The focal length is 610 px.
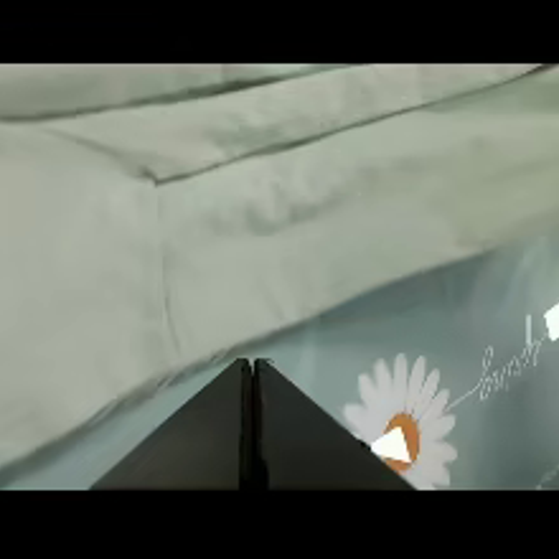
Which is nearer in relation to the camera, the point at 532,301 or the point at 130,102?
the point at 130,102

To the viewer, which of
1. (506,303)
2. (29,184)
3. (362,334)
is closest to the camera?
(29,184)

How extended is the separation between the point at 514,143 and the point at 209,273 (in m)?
0.328

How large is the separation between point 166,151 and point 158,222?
0.125 feet

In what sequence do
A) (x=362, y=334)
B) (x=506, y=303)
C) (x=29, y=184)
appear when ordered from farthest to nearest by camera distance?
(x=506, y=303) > (x=362, y=334) > (x=29, y=184)

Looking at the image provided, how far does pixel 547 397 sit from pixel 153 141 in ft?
1.344

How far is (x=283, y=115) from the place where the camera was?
0.370 m

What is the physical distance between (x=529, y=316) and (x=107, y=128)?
15.37 inches

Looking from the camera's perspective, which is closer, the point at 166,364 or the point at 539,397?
the point at 166,364

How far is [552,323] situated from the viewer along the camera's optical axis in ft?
1.804

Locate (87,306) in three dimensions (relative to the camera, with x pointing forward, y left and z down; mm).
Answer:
(289, 92, 13)

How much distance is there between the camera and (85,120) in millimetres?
294

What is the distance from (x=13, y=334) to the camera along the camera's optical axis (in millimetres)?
268

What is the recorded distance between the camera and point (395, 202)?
1.411 ft

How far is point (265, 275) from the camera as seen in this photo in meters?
0.357

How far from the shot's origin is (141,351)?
305mm

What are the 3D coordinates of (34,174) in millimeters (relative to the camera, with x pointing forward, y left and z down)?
(276, 112, -48)

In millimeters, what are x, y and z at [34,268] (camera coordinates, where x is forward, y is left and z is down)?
(275, 112, -5)

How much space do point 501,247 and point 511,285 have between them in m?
0.034

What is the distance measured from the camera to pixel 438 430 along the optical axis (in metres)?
0.443

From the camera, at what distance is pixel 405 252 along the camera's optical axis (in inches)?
17.09

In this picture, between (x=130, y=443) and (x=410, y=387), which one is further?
(x=410, y=387)

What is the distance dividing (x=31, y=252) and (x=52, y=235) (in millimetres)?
13
